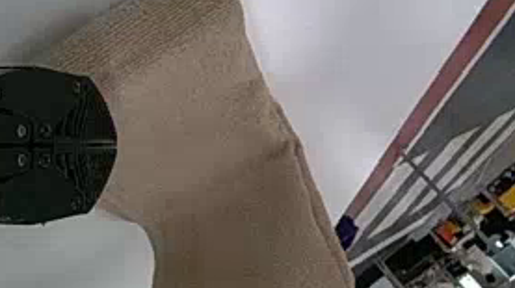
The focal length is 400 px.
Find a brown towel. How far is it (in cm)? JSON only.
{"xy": [211, 183], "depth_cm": 33.3}
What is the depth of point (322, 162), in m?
0.561
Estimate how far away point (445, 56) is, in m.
0.526
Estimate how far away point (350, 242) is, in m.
2.463
